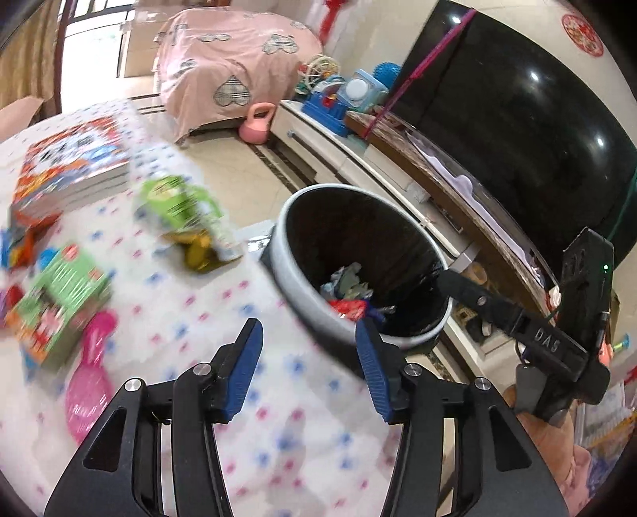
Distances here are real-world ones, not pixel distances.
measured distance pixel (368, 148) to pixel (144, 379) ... 40.0 inches.
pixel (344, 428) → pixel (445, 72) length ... 46.5 inches.
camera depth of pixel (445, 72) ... 26.1 inches.
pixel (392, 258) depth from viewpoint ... 13.1 inches.
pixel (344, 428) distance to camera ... 5.8 inches.
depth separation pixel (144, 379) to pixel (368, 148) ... 30.8 inches.
